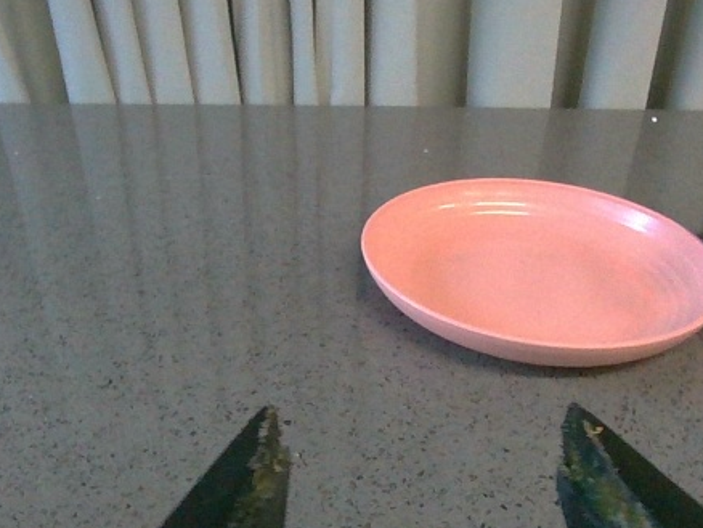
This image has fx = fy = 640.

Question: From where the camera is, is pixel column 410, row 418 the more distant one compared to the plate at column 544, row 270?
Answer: No

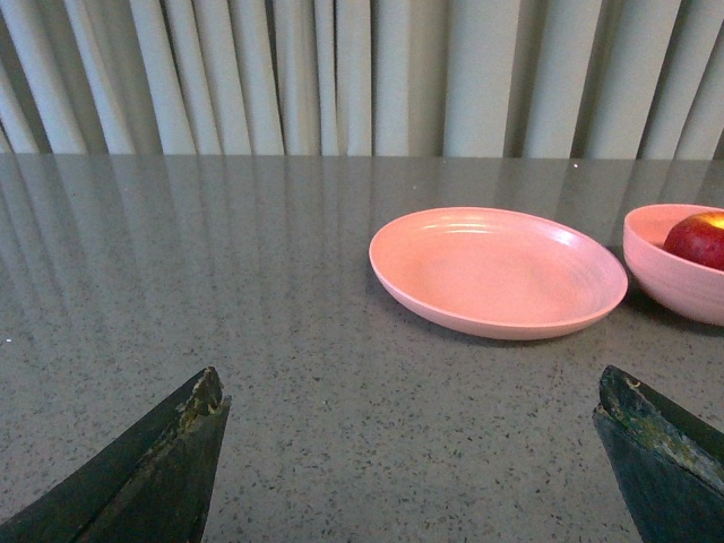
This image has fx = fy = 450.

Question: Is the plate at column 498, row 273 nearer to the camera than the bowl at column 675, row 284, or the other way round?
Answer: The bowl

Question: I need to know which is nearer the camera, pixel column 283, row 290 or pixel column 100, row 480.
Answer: Pixel column 100, row 480

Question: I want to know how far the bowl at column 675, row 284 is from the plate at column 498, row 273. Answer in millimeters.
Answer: 125 mm

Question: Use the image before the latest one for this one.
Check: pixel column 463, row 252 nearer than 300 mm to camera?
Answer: No

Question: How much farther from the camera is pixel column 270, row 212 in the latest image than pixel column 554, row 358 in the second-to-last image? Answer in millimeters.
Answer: 230 mm

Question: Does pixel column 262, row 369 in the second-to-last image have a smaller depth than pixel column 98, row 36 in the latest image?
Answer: Yes

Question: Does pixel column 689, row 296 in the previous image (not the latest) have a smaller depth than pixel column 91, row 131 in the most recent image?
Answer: Yes

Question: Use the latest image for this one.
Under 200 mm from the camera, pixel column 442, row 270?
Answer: No

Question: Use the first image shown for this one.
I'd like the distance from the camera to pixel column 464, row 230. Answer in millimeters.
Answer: 421 mm

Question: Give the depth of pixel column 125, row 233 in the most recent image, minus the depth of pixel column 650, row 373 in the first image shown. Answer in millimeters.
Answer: 156 mm

